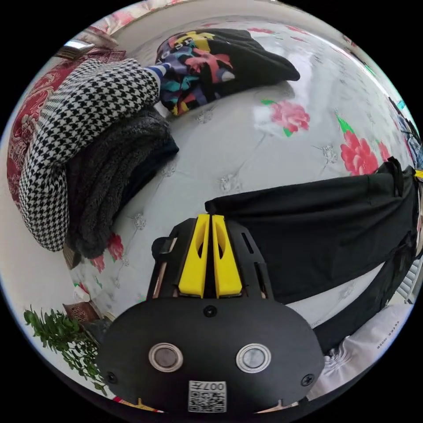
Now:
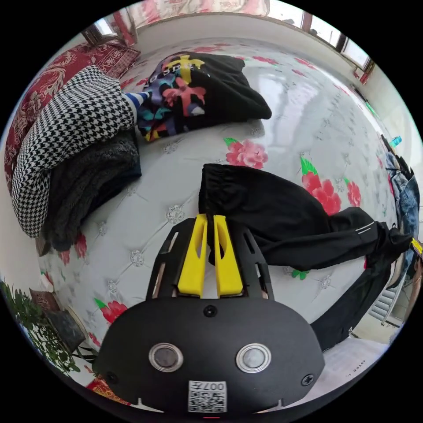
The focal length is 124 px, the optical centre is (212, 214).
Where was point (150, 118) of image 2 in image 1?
[176, 88]
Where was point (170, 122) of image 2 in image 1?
[198, 92]
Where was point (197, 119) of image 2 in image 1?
[227, 85]
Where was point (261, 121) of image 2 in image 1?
[290, 83]
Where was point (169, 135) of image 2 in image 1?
[199, 105]
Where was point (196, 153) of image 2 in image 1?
[237, 118]
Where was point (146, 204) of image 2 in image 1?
[191, 180]
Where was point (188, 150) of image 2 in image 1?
[227, 116]
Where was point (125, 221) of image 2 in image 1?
[168, 205]
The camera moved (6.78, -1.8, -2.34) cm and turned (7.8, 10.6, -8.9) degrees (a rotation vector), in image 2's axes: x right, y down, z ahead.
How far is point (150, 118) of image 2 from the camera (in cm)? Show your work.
Match in image 1: (176, 88)
Lens distortion: too large to triangulate
Estimated depth ≈ 19.2 cm
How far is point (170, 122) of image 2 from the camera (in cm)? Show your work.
Match in image 1: (198, 92)
Lens distortion: too large to triangulate
Estimated depth ≈ 22.2 cm
